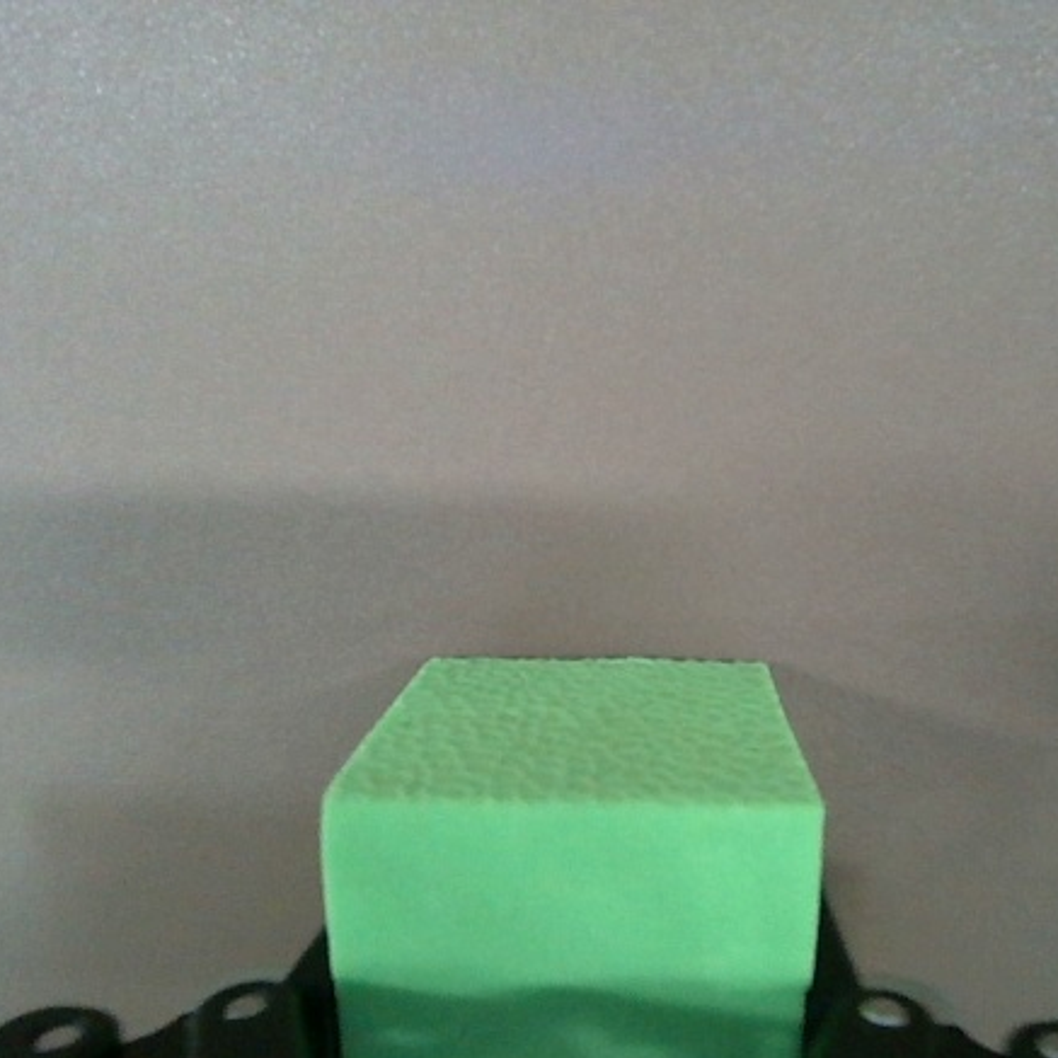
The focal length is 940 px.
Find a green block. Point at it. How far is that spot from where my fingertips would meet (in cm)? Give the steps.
Where the fingertips would meet: pixel (592, 946), depth ~ 16.4 cm
Green block: pixel (572, 848), depth ~ 11.7 cm
Ahead = object depth - fingertip depth = 11.7 - 16.4 = -4.7 cm
Right of the fingertips ~ 0.1 cm
Down from the fingertips ~ -3.0 cm
Total distance = sqrt(ahead**2 + right**2 + down**2) = sqrt((-4.7)**2 + 0.1**2 + (-3.0)**2) = 5.6 cm
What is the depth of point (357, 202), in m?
0.151
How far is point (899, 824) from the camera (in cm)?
17.8
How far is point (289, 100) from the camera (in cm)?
14.7
